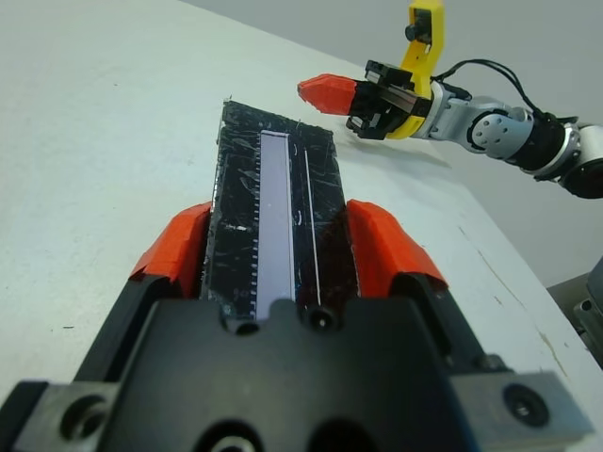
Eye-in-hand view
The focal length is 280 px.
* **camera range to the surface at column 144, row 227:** 150 millimeters.
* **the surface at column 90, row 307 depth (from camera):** 113 millimeters.
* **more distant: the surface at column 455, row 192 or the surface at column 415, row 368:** The surface at column 455, row 192.
